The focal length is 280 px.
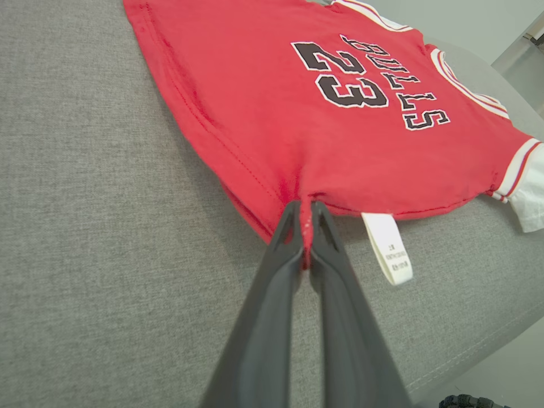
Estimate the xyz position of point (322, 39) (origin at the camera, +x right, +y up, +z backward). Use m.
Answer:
(0.057, 0.186, -0.299)

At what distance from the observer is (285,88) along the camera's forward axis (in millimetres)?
227

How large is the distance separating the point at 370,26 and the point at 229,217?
14.47 inches

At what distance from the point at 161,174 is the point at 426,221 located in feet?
0.664

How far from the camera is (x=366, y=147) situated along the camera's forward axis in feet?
0.707

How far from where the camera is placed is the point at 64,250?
0.138 m

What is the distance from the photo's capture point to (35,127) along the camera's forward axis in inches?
6.22

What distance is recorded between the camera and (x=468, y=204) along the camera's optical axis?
24.8 cm

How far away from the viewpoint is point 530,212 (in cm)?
25.3

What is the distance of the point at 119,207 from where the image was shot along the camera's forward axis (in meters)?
0.153

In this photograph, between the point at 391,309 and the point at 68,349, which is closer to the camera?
the point at 68,349

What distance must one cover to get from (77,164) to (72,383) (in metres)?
0.106

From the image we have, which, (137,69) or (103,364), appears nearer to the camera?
(103,364)

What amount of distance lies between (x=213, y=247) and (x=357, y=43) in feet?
1.013

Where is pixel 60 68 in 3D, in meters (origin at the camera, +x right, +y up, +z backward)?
(-0.135, 0.087, -0.180)

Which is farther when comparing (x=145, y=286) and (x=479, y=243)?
(x=479, y=243)

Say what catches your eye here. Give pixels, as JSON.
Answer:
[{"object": "care label", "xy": [387, 246]}]

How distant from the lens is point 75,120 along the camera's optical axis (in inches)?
6.55
